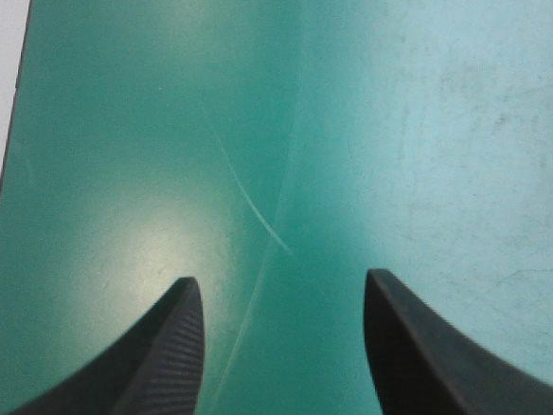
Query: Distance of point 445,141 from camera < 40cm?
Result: yes
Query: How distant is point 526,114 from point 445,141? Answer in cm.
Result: 4.9cm
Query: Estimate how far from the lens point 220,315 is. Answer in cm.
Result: 30.3cm
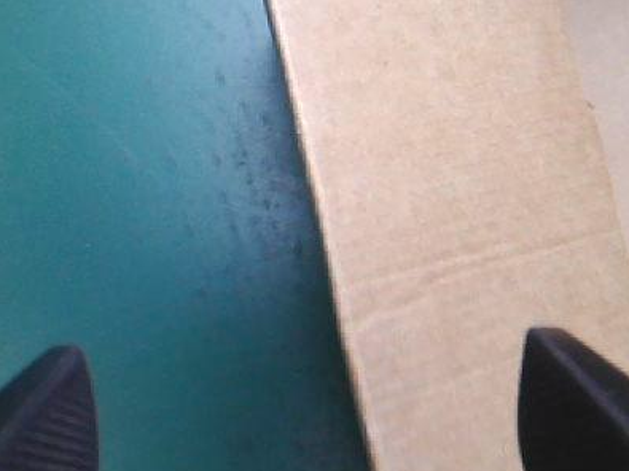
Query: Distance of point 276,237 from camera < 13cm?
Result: no
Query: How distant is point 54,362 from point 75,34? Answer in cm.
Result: 22.5cm
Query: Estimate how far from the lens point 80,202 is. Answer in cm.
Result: 30.4cm
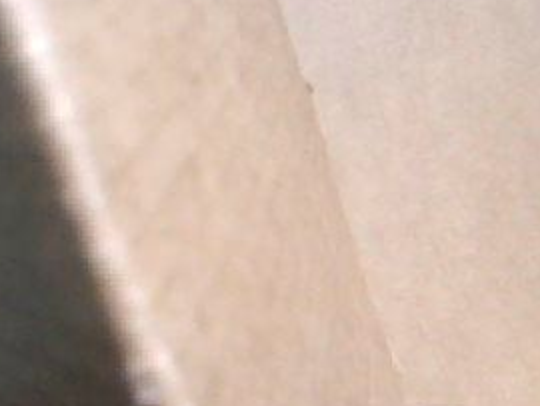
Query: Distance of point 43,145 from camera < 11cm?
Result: yes
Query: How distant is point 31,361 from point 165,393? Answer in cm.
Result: 2.0cm
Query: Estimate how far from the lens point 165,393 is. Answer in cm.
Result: 7.9cm
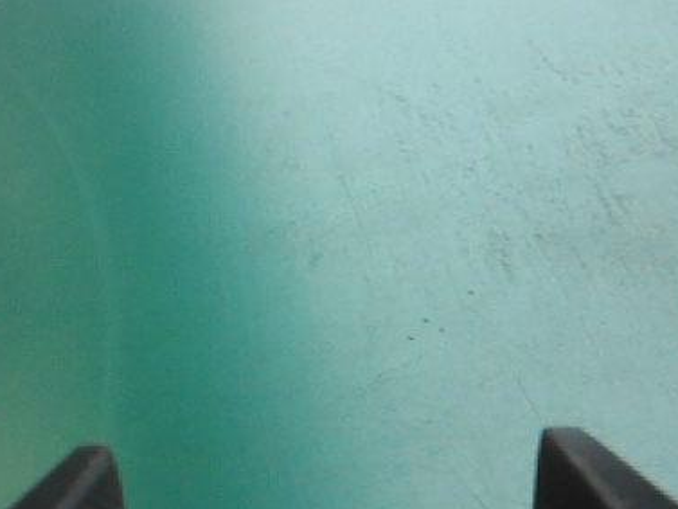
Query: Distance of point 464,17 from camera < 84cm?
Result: yes
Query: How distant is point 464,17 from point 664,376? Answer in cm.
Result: 31.0cm
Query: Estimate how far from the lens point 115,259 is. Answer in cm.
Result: 53.2cm
